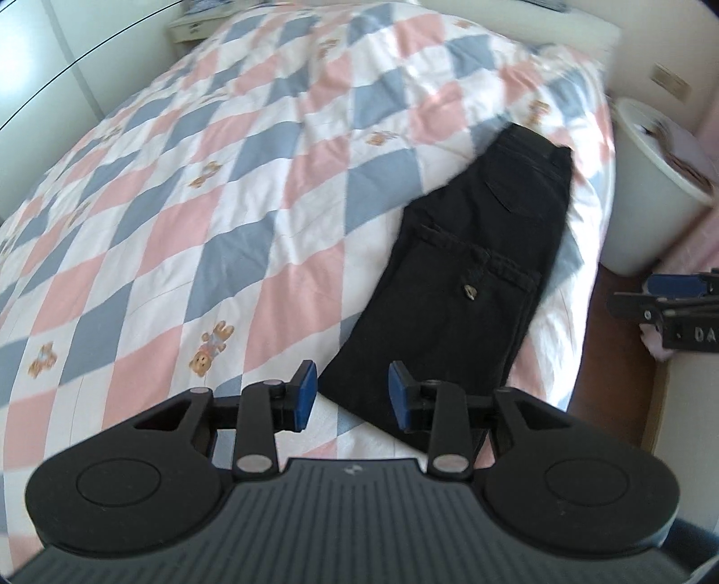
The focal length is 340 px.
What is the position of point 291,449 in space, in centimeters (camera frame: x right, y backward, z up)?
(-6.6, -32.1, -16.9)

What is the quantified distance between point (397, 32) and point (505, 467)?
852mm

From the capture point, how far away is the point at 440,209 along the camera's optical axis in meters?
0.438

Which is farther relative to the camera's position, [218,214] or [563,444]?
[218,214]

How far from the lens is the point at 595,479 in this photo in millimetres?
46

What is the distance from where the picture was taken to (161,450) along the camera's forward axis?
0.058 m

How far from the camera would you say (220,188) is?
54.8 centimetres

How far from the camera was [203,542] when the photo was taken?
38 mm

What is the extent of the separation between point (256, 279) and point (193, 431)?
0.395 meters

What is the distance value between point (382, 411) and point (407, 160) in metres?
0.400

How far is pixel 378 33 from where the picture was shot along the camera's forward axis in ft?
2.035

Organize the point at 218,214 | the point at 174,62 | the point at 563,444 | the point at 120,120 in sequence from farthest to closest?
the point at 174,62
the point at 120,120
the point at 218,214
the point at 563,444

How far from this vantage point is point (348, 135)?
58.9 centimetres

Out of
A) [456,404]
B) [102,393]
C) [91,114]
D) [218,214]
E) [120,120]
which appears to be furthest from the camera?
[91,114]

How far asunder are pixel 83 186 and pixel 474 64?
3.231 feet

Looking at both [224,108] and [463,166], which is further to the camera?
[224,108]

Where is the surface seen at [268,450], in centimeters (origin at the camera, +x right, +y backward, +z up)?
(-1.9, -6.5, -3.5)

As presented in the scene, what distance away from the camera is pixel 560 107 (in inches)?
21.07

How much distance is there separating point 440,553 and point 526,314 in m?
0.392

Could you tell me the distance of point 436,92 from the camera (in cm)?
59.8

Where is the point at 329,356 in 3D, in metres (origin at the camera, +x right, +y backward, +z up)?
(-0.028, -0.371, -0.075)

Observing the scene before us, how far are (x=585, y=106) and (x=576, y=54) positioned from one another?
0.605ft

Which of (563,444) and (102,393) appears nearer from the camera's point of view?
(563,444)
